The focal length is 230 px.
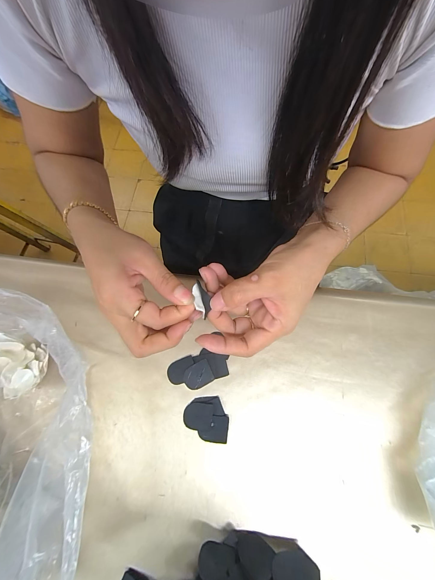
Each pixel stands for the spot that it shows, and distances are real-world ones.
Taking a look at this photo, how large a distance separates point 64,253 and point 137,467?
1.30 m

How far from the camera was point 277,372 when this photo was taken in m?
0.28

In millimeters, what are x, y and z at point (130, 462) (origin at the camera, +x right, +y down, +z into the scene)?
(-95, 188, 261)

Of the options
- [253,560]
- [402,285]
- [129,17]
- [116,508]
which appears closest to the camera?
[129,17]

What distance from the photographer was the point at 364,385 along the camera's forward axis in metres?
0.26

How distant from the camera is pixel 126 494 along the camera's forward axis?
0.25 meters

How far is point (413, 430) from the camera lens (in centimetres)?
24.3

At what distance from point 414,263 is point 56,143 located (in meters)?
1.35

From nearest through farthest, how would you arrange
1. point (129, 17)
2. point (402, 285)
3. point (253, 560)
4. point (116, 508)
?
point (129, 17) → point (253, 560) → point (116, 508) → point (402, 285)

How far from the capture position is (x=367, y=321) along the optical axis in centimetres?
28.5

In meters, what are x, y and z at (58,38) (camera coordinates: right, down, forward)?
(-0.117, -0.187, 0.178)

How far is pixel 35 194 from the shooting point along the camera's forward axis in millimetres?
1325

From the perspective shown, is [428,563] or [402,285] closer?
[428,563]

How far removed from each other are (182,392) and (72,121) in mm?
341

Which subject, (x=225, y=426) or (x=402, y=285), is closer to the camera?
(x=225, y=426)

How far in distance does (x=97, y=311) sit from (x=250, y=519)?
0.29 m

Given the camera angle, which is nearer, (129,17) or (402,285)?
(129,17)

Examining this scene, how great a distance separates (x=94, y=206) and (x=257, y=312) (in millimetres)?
199

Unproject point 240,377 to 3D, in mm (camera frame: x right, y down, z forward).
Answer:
(29, 104, 278)

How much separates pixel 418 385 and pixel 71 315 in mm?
433

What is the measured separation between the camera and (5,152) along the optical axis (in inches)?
57.07

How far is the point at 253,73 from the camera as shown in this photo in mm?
172

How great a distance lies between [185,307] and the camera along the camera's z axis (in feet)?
0.66
